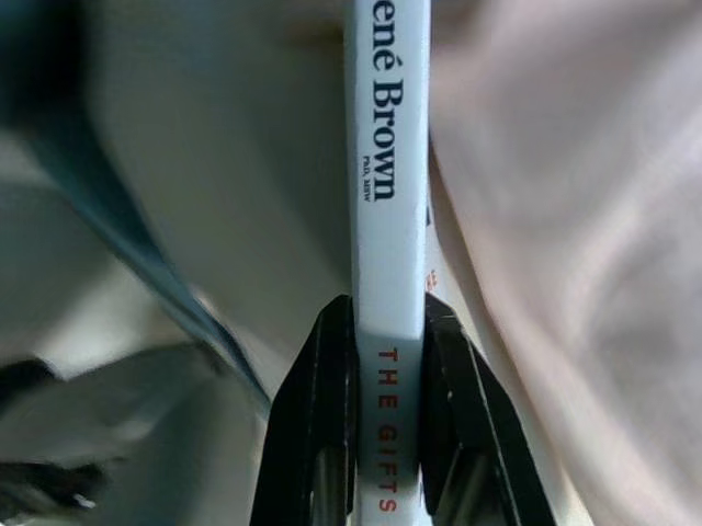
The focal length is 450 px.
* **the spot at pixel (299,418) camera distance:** 2.6 in
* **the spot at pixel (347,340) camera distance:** 3.2 in
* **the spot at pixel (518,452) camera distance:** 2.5 in
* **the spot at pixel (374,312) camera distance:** 3.0 in
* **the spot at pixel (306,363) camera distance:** 3.0 in
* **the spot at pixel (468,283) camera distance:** 7.9 in
